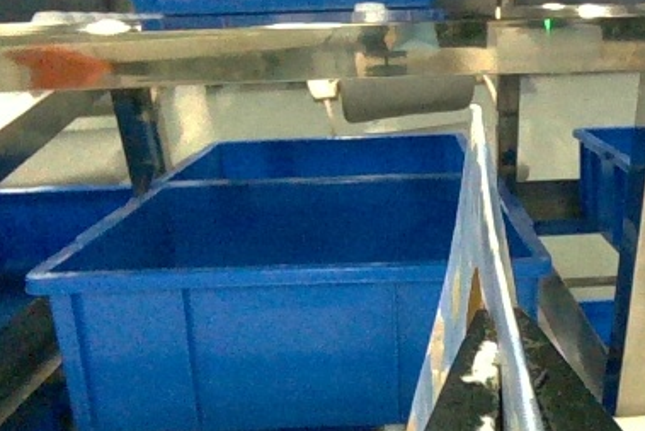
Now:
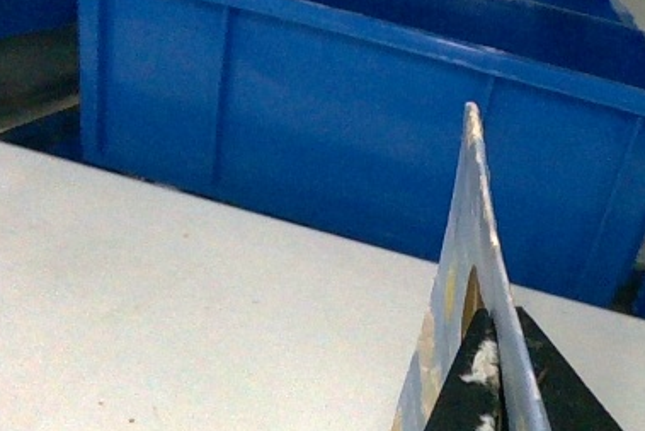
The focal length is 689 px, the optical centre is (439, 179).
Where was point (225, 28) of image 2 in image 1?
[182, 302]
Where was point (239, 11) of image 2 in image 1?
[191, 289]
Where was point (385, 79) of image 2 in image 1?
[314, 304]
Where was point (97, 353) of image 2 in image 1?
out of view
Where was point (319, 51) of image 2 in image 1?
[259, 299]
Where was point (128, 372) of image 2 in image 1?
out of view
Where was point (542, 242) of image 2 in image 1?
hidden
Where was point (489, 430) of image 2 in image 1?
on the gripper
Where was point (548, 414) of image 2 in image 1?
on the gripper
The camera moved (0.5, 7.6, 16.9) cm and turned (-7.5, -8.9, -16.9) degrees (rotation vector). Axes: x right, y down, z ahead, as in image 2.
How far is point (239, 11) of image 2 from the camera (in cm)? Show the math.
Match in image 1: (191, 289)
Lens distortion: small
With the camera's turn undone = (191, 289) rotated by (7.5, 8.9, 16.9) degrees = (299, 139)
Shift in y = 139 - 11 = 128 px
Pixels from centre = 139 - 179 = -40 px
Depth = (focal length * move down - pixels from centre * move ahead) / shift = (689 * 7.6 - (-40) * 16.9) / 128 = (5236.4 - (-676)) / 128 = 5912.4 / 128 = 46.2 cm
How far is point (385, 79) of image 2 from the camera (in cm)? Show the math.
Match in image 1: (314, 304)
Lens distortion: small
With the camera's turn undone = (314, 304) rotated by (7.5, 8.9, 16.9) degrees = (405, 187)
Shift in y = 187 - 79 = 108 px
Pixels from centre = 187 - 179 = 8 px
Depth = (focal length * move down - pixels from centre * move ahead) / shift = (689 * 7.6 - 8 * 16.9) / 108 = (5236.4 - 135.2) / 108 = 5101.2 / 108 = 47.2 cm
